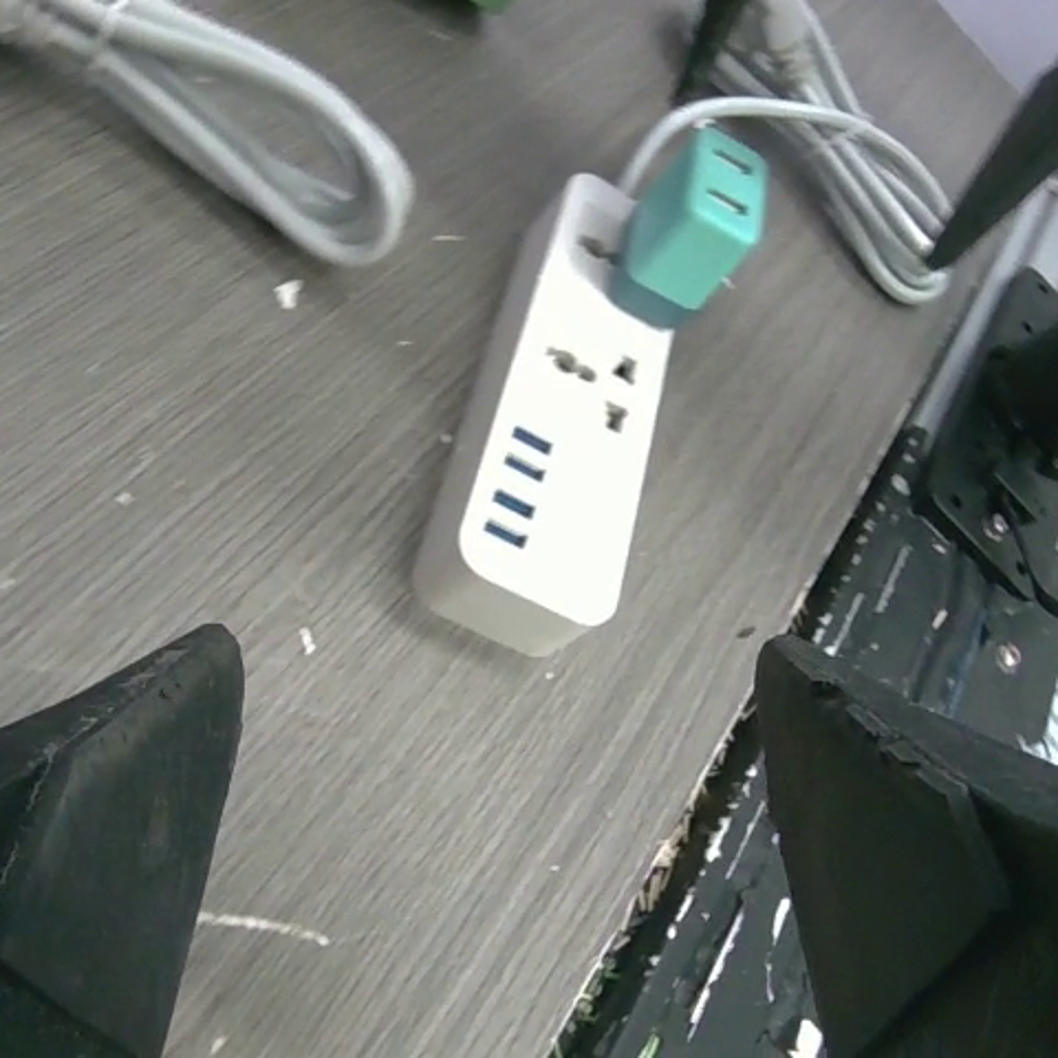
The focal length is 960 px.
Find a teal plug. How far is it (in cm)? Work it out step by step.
Pixel: (695, 225)
Opposite edges: (624, 310), (754, 152)
Size in pixels = sqrt((754 - 624)**2 + (310 - 152)**2) = 205 px
Physical size ~ 6.0 cm
Depth = focal length * physical size / size in pixels = 960 * 6.0 / 205 = 28.1 cm
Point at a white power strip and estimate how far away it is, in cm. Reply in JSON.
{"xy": [521, 567], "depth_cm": 24.8}
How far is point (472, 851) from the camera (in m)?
0.247
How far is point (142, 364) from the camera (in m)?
0.253
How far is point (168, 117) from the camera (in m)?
0.258
